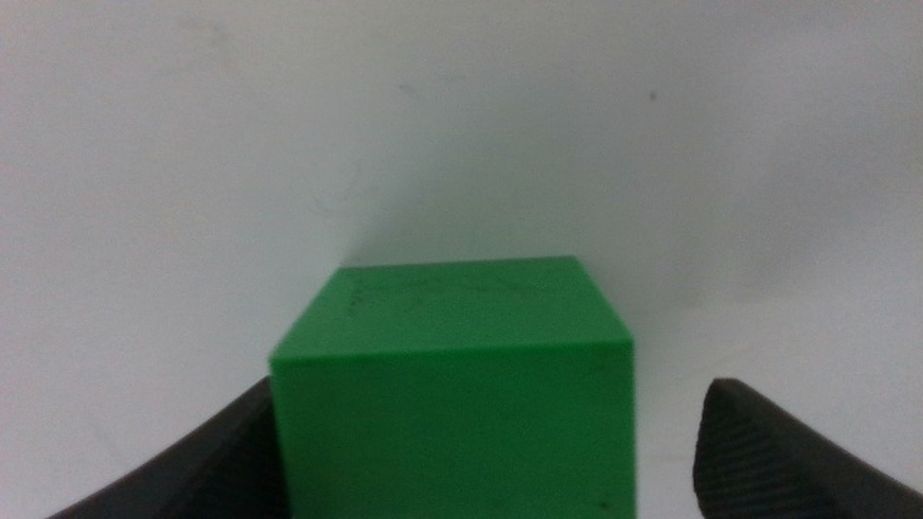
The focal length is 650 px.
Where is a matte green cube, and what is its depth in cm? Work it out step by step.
Pixel: (453, 387)
Endpoints: (273, 389), (632, 386)
Size in pixels = sqrt((632 - 273)**2 + (389 - 386)**2) = 359 px
Actual size ~ 5.3 cm
Distance from the camera = focal length * actual size / size in pixels = 650 * 5.3 / 359 = 9.6 cm
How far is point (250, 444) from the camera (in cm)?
9.6
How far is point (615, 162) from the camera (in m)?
0.14
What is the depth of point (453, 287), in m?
0.12
